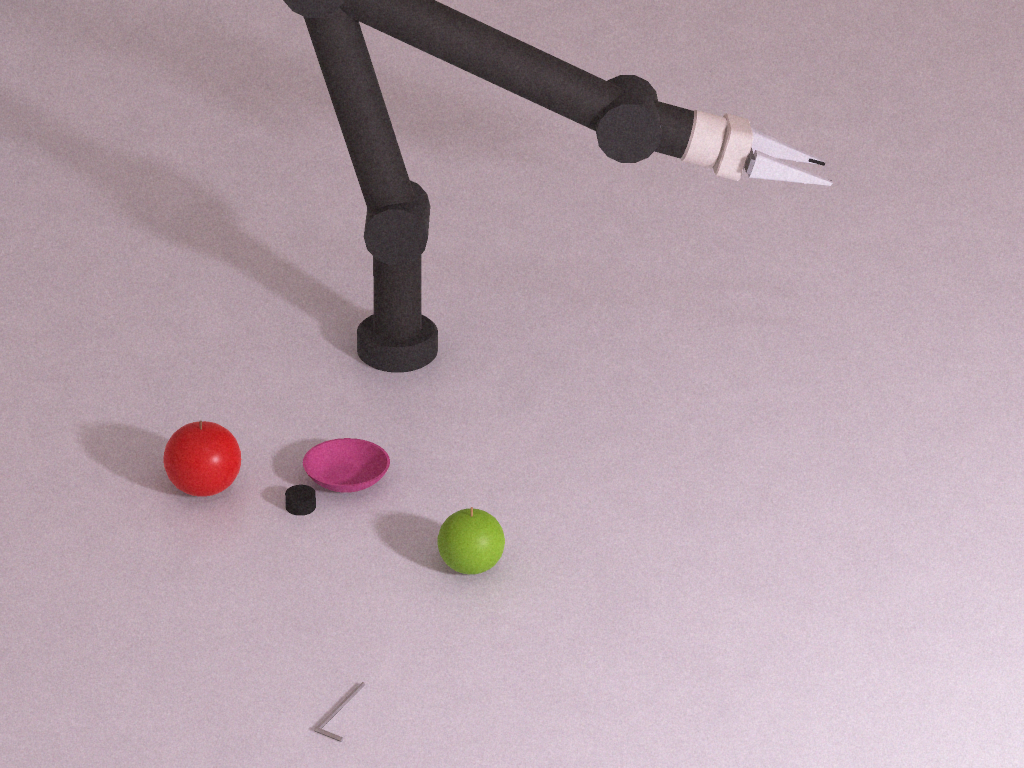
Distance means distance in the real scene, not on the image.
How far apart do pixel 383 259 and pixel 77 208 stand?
1.971ft

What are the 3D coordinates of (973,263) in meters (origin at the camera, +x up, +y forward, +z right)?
(0.157, 3.134, 0.600)

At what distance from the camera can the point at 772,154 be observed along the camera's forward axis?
2.80 metres

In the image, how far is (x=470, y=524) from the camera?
2.49m

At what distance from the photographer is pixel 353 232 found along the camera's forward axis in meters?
3.16

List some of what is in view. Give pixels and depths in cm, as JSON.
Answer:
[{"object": "hex key", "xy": [335, 712], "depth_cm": 232.1}, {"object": "cap", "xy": [300, 500], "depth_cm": 260.0}]

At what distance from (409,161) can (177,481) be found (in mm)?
879

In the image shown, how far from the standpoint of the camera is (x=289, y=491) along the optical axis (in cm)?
261.4

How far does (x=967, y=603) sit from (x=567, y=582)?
1.364ft

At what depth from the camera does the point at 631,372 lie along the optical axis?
2.88 metres

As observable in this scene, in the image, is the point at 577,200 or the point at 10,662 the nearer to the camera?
the point at 10,662

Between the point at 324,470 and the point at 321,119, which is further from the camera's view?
the point at 321,119

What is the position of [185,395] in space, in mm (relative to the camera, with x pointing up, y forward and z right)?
(-13, 2811, -381)

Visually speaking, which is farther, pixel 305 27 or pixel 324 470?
pixel 305 27

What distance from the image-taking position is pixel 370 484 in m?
2.63

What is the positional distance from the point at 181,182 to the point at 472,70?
0.72m

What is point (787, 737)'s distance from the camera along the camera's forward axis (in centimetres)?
231.1

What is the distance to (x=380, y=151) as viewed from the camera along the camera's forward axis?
2735mm
